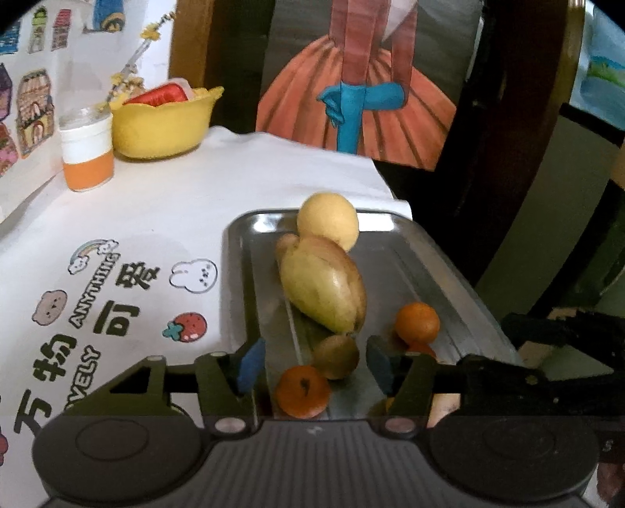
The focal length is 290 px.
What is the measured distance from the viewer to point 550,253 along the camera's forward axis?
1.772 feet

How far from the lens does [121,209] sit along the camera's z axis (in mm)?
273

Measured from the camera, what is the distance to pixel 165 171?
0.358m

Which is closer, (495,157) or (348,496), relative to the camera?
(348,496)

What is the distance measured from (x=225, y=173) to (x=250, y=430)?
38.1 centimetres

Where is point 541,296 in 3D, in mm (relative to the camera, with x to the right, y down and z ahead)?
(568, 62, 562)

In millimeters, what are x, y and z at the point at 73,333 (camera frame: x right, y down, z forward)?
(-173, 44, 149)

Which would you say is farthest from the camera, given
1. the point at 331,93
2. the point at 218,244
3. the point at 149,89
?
the point at 331,93

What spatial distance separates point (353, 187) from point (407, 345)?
28.0cm

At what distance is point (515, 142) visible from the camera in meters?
0.640

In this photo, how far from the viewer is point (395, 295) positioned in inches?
9.41

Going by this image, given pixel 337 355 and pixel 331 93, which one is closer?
pixel 337 355

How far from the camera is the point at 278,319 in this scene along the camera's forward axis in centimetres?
20.3

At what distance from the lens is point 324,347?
16.5 cm

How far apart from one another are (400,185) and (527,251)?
46.8 centimetres

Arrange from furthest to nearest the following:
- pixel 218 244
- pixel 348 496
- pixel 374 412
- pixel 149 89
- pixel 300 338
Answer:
pixel 149 89, pixel 218 244, pixel 300 338, pixel 374 412, pixel 348 496

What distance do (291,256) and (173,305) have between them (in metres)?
0.095

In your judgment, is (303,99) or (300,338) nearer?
(300,338)

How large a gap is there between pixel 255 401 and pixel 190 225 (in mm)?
193

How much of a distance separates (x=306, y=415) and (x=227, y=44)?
2.556ft

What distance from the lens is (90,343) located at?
149 mm

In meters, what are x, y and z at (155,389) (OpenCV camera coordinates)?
(-0.047, 0.035, 0.071)

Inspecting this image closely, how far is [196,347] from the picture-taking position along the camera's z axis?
6.74 inches
